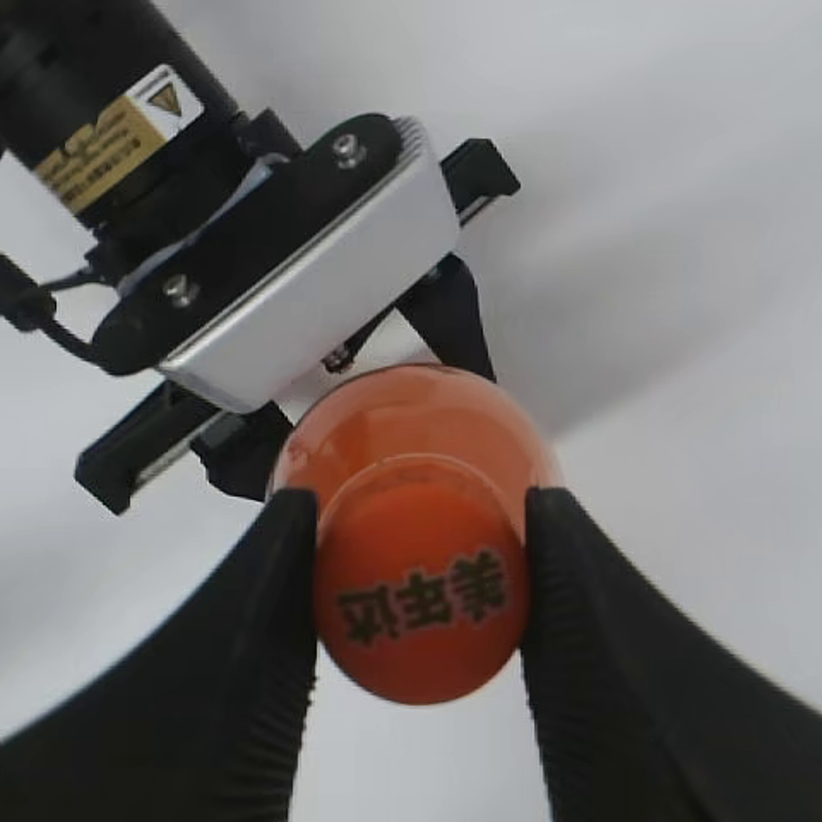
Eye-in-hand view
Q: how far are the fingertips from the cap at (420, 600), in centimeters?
It measures 1.7 centimeters.
